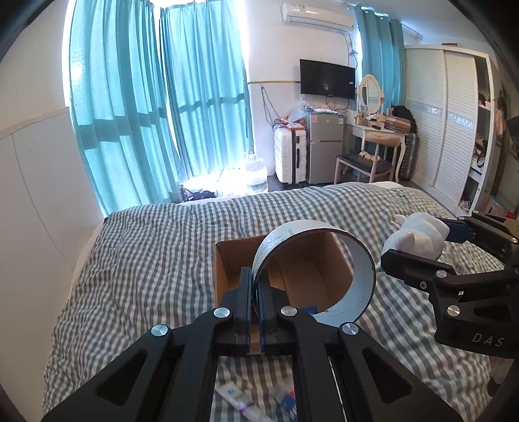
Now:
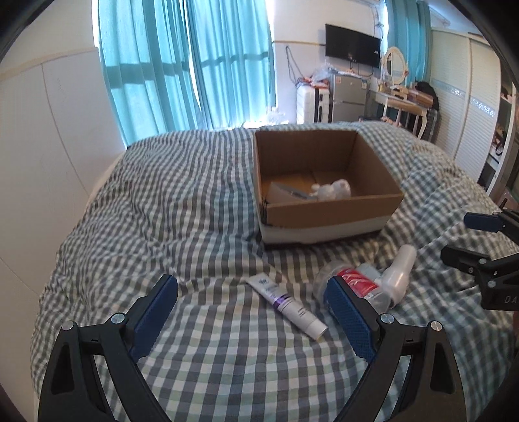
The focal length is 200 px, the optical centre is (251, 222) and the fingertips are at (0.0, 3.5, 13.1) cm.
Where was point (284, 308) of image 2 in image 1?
[247, 414]
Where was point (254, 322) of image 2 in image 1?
out of view
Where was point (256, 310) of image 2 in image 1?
[226, 414]
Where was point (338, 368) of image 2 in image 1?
out of view
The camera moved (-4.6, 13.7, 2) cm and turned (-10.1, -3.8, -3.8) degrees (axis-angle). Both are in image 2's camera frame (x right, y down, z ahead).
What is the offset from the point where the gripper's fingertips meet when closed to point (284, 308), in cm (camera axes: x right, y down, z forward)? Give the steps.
Match in image 1: (247, 414)
Lens distortion: too large to triangulate
Estimated depth ≈ 20.7 cm
Right of the camera ≈ 3.6 cm
Down from the camera ≈ 9.6 cm
From the fingertips = (right, down, depth) - fingertips = (3.6, 9.6, 20.7) - (0.0, 3.5, 13.1) = (3.6, 6.1, 7.6) cm
Between the fingers? no
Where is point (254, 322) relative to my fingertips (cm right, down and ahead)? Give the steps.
Match in image 1: out of view, so can't triangulate
Estimated depth ≈ 19.4 cm
Right of the camera ≈ 0.3 cm
Down from the camera ≈ 10.6 cm
From the fingertips = (right, down, depth) - fingertips = (0.3, 10.6, 19.4) - (0.0, 3.5, 13.1) = (0.3, 7.1, 6.3) cm
Between the fingers? no
